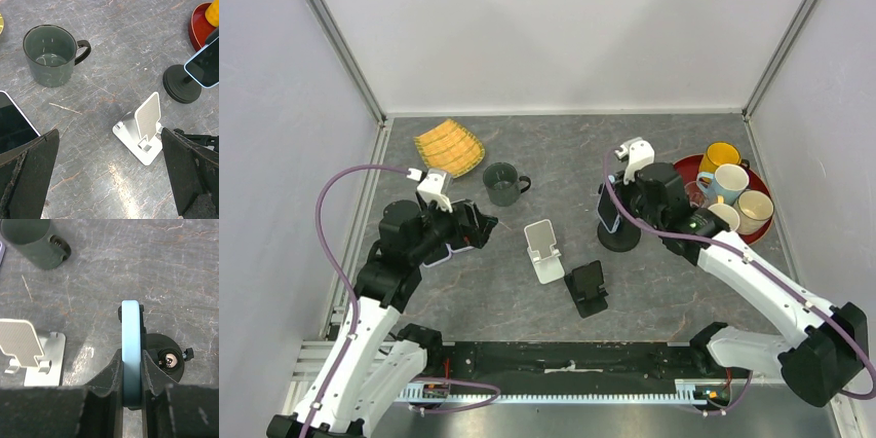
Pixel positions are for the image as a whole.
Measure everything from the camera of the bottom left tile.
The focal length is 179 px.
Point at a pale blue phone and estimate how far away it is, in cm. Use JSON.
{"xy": [130, 324], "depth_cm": 12.4}
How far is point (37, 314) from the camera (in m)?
0.367
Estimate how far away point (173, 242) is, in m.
0.398
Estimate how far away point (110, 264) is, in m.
0.388
